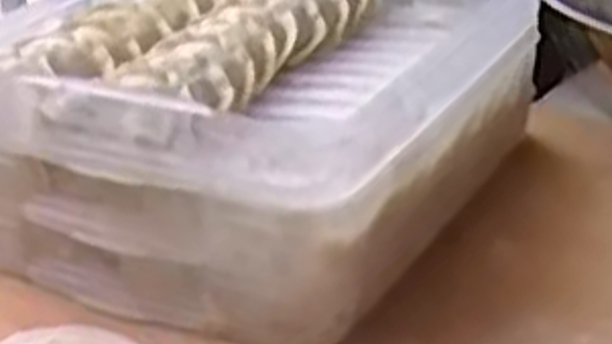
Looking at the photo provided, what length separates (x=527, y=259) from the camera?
23.25 inches

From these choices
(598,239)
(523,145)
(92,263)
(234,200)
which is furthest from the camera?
(523,145)

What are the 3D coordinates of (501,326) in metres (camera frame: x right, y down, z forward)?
(0.079, 0.063, 0.539)

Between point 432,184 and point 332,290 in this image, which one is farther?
point 432,184

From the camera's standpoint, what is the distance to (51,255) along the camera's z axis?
21.90 inches

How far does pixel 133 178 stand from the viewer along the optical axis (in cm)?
52.0

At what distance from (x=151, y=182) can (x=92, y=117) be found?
1.52 inches

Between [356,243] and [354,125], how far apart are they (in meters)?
0.050

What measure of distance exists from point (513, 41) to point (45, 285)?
0.836 ft

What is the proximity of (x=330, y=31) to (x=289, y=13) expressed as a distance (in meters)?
0.027

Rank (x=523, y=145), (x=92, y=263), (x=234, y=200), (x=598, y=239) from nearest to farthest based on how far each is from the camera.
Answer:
(x=234, y=200)
(x=92, y=263)
(x=598, y=239)
(x=523, y=145)

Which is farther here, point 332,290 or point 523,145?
point 523,145

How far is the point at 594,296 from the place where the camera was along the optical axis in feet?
1.846

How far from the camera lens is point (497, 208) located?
0.629m

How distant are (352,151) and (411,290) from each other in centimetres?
9.2

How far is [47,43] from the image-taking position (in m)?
0.579

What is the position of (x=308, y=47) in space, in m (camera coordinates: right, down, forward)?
(0.001, -0.060, 0.632)

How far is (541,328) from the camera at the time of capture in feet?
1.768

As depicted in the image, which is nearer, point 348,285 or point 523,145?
point 348,285

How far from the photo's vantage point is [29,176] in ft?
1.802

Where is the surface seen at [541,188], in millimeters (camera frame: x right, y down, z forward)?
(117, 8, 652)

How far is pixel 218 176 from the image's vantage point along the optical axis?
0.497 meters

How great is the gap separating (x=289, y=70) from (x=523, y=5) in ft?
0.414
